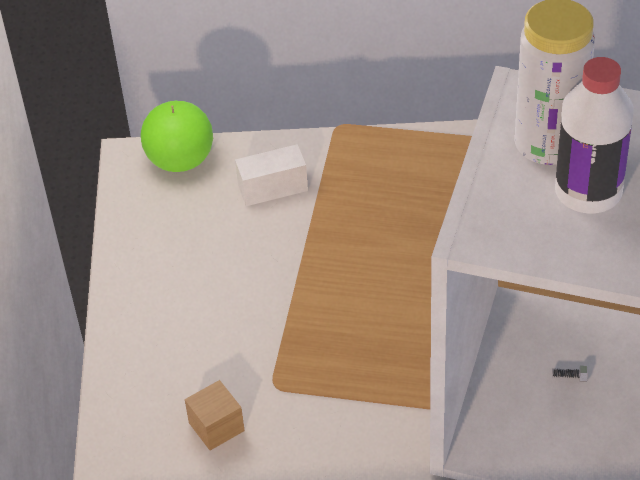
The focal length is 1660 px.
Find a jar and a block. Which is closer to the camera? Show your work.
Jar: pixel (549, 73), depth ≈ 136.6 cm
Block: pixel (271, 175), depth ≈ 186.7 cm
Depths: 136.6 < 186.7
Answer: jar
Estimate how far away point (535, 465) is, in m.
1.625
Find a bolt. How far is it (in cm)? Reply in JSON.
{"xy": [573, 373], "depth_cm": 168.3}
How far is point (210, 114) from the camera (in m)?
2.304
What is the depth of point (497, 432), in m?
1.652
